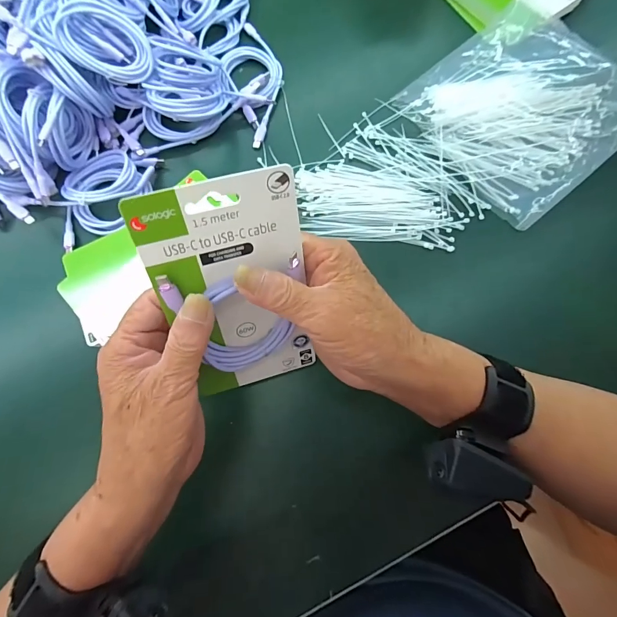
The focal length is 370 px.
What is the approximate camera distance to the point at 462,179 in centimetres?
38.6

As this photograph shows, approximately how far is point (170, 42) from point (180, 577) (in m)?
0.537

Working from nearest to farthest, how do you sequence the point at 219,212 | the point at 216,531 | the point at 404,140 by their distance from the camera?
the point at 219,212
the point at 216,531
the point at 404,140

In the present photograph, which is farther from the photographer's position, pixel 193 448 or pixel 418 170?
pixel 418 170

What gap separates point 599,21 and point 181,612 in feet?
4.034

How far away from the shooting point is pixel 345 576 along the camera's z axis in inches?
13.52

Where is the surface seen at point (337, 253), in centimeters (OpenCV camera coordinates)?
(1.9, -3.8, 24.5)

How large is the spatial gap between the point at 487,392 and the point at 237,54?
436 millimetres

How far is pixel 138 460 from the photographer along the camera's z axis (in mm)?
215

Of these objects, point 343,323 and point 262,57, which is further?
point 262,57

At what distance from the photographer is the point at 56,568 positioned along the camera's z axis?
0.219 metres

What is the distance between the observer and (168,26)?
1.272ft

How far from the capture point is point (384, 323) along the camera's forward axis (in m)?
0.236

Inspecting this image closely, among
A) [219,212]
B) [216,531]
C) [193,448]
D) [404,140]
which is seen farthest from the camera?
[404,140]

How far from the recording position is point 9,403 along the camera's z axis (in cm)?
55.0

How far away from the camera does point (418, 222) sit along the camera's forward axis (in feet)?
1.234

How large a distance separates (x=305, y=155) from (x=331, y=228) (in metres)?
0.093

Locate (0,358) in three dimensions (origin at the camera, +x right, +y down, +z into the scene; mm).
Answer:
(-455, 71, 537)

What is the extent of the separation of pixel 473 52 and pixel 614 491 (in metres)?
0.429

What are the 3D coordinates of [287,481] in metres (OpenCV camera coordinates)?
(-0.021, 0.161, 0.374)

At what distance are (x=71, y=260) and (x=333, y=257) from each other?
280 mm

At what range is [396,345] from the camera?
0.236 meters
